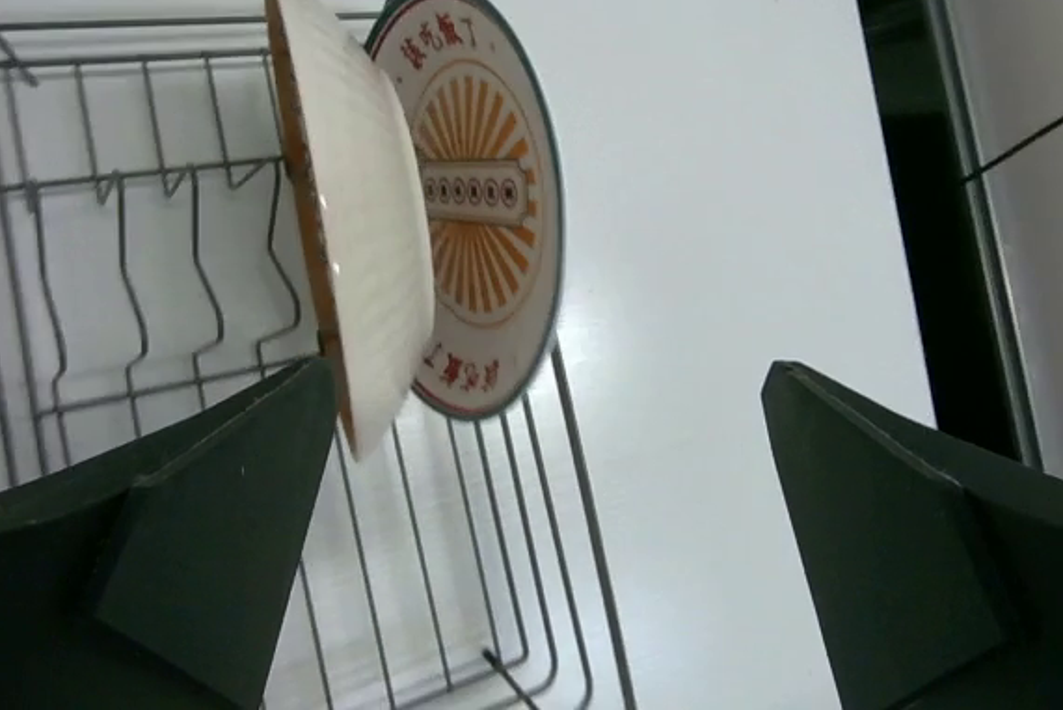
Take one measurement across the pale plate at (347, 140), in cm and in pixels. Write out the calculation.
Actual size: about 14.7 cm
Edge pixels: (319, 2), (400, 408)
Size in the image = sqrt((400 - 319)^2 + (408 - 2)^2) = 414 px
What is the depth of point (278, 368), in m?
0.397
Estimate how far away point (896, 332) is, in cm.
57.9
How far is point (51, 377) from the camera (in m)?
0.356
